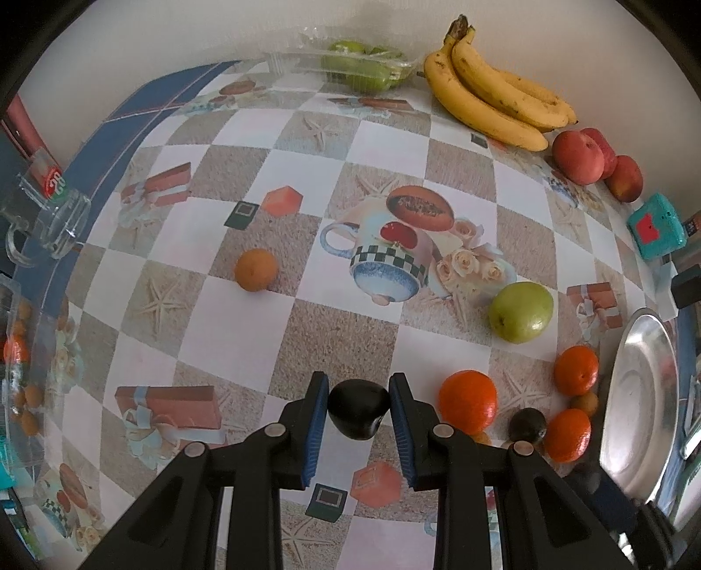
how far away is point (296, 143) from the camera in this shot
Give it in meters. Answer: 0.201 m
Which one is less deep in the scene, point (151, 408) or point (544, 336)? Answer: point (151, 408)
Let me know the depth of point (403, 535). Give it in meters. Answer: 0.124 m
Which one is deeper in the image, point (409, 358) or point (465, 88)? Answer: point (465, 88)
